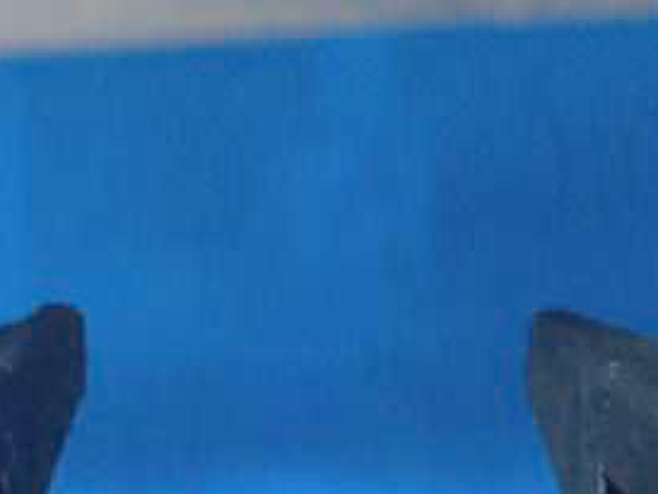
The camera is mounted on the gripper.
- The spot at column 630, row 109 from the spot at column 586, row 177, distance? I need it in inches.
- The distance is about 0.4in.
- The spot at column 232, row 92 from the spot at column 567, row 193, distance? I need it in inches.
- The distance is about 1.7in.
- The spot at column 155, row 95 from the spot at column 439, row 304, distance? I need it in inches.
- The distance is about 1.8in.
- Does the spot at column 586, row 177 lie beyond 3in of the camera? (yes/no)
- yes
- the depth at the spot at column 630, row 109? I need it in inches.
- Somewhere near 7.8in.
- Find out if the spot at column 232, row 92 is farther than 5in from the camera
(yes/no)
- yes
